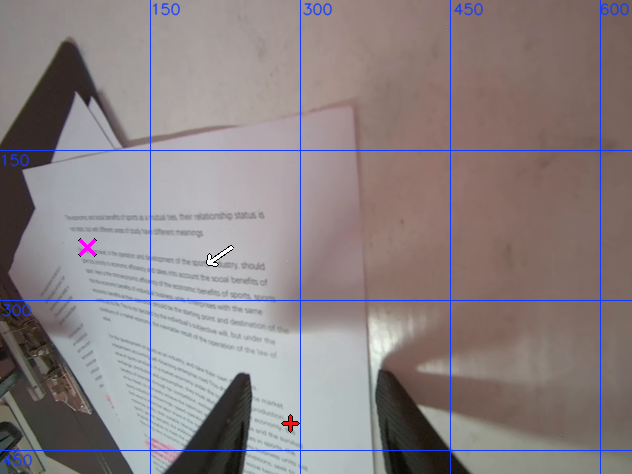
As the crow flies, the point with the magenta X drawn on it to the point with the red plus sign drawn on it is 152 mm.
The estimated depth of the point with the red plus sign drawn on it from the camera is 126 mm.
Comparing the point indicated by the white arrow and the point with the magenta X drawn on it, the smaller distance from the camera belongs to the point indicated by the white arrow.
